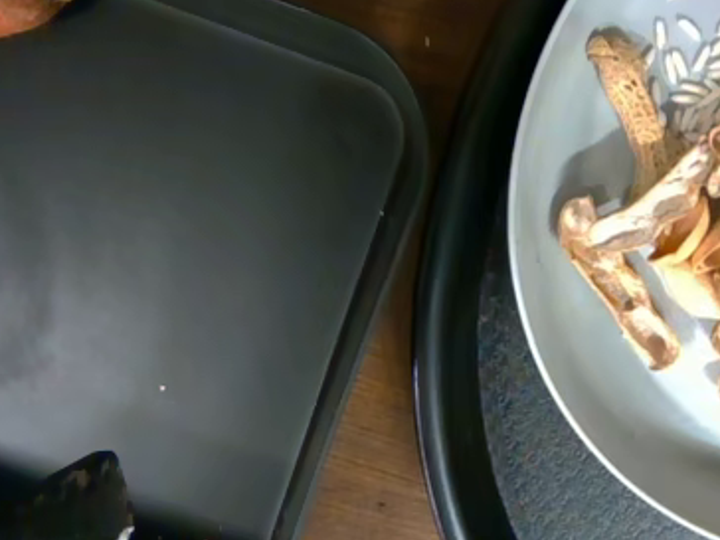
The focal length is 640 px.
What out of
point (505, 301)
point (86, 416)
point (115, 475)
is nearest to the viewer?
point (115, 475)

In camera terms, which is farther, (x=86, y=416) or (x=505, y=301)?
(x=86, y=416)

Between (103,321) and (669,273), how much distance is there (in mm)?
159

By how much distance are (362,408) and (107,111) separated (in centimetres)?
10.9

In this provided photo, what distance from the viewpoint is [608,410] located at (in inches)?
6.23

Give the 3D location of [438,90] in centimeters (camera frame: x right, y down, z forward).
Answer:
(2.0, -4.7, 16.4)

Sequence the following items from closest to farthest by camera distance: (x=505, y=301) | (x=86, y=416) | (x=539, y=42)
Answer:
(x=539, y=42) < (x=505, y=301) < (x=86, y=416)

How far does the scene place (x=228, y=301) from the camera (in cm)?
19.0

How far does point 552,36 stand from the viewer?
13.0 cm

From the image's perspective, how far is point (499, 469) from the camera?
18.1 cm

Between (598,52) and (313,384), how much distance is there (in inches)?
4.66

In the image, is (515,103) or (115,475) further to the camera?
(515,103)

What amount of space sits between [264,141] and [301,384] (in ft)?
0.23

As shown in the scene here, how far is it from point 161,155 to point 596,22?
119 millimetres

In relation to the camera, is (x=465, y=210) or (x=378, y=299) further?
(x=378, y=299)

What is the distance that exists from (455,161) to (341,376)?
2.94 inches

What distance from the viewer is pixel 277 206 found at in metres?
0.18

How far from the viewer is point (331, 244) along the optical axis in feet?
0.59

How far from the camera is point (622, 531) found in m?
0.18

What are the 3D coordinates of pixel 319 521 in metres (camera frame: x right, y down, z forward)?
(-0.012, 0.078, 0.204)

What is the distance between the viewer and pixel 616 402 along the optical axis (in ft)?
0.53

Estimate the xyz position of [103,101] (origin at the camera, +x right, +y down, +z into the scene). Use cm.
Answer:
(-6.9, -4.6, 18.3)

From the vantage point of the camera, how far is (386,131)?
0.555 feet
